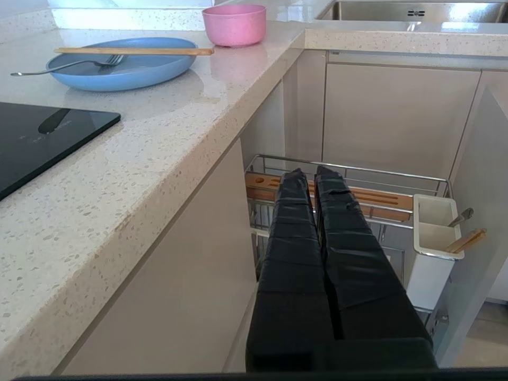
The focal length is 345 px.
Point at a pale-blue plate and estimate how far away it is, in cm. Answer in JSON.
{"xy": [126, 76], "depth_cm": 42.2}
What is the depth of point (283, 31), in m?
0.695
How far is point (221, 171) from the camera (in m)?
0.460
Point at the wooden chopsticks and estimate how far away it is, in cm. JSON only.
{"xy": [133, 51], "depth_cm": 48.0}
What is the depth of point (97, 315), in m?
0.229
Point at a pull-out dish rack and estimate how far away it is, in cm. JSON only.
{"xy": [381, 196], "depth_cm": 69.7}
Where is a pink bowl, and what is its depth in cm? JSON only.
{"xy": [234, 24], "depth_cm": 57.8}
